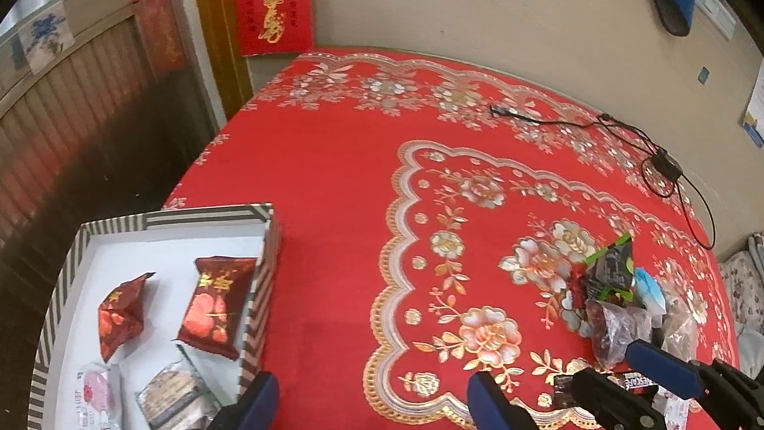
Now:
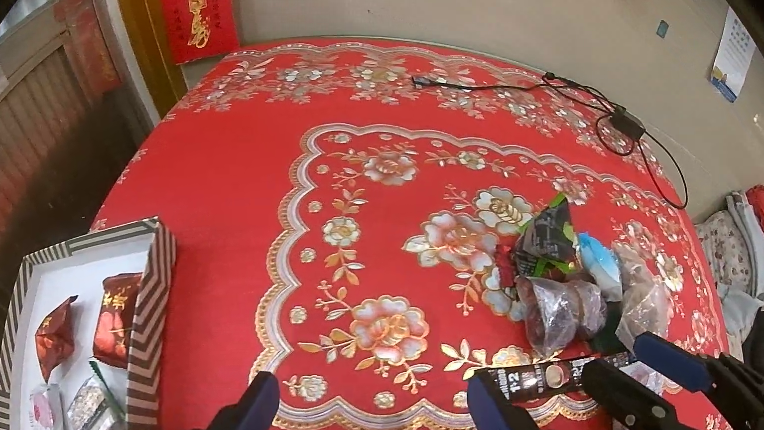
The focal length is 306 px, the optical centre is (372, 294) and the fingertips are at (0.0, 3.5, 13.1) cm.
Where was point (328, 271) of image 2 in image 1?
[439, 279]
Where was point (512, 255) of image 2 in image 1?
[583, 281]
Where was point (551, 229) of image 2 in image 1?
[618, 263]
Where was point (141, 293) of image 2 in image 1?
[257, 279]
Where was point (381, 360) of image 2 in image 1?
[484, 362]
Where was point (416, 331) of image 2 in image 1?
[511, 339]
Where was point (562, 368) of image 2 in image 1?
[617, 379]
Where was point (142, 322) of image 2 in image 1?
[256, 308]
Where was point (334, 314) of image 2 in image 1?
[445, 319]
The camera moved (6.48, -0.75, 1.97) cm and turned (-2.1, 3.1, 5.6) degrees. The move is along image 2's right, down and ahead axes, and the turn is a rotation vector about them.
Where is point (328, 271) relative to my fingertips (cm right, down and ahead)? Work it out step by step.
In image 1: (439, 279)
Lens distortion: small
Corrected for the turn = (439, 279) rotated by (2.1, -3.1, -5.6) degrees = (420, 262)
Disparity in x = 420 - 328 = 92 px
Pixels from centre = 420 - 372 = 48 px
Depth = (focal length · move right - pixels from centre · move ahead) / disparity = (306 · 6.48 - 48 · 1.97) / 92 = (1982.88 - 94.56) / 92 = 1888.32 / 92 = 20.5 cm
Right of the camera = (x - centre x) · depth / focal length = (328 - 372) · 20.5 / 306 = -2.9 cm
Down from the camera = (y - centre y) · depth / focal length = (271 - 294) · 20.5 / 306 = -1.5 cm
From the fingertips = (right, down, depth) - fingertips = (-2.9, -1.5, 20.5) - (0.0, 3.5, 13.1) = (-2.9, -5.0, 7.4) cm
If I closed now, would that point be between the fingertips? no
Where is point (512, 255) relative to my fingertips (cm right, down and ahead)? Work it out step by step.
In image 1: (583, 281)
Lens distortion: too large to triangulate
Depth ≈ 20.7 cm
Right of the camera ≈ 10.4 cm
Down from the camera ≈ -2.9 cm
From the fingertips = (right, down, depth) - fingertips = (10.4, -2.9, 20.7) - (0.0, 3.5, 13.1) = (10.4, -6.4, 7.6) cm
If I closed now, would that point be between the fingertips? no
